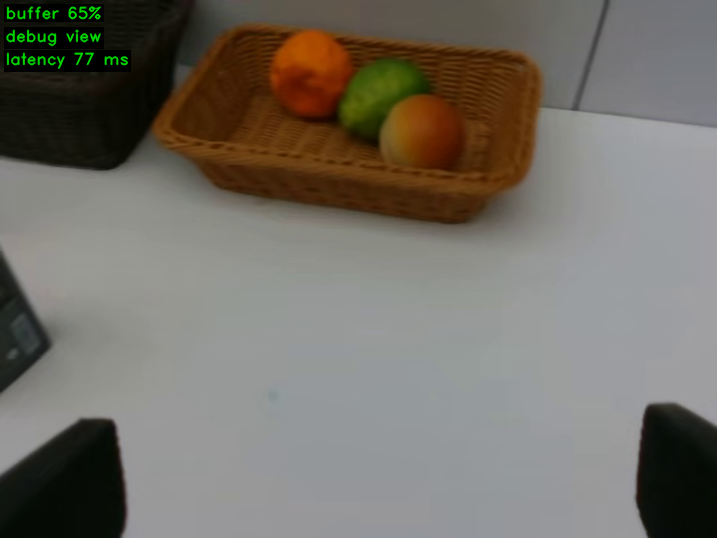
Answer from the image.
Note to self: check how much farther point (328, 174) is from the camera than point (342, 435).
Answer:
8.0 cm farther.
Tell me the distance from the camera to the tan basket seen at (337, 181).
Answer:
It's 52.5 cm away.
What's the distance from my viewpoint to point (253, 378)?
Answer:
Estimated at 45.4 cm.
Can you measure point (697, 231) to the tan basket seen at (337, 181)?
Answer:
Somewhere around 29.3 cm.
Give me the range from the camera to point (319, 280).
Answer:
It's 51.4 cm away.
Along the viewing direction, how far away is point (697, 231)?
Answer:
The depth is 54.9 cm.
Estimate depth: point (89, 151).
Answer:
It's about 58.0 cm away.
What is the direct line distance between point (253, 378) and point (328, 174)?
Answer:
They're about 16.0 cm apart.
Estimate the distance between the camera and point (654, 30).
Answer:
Estimated at 59.3 cm.
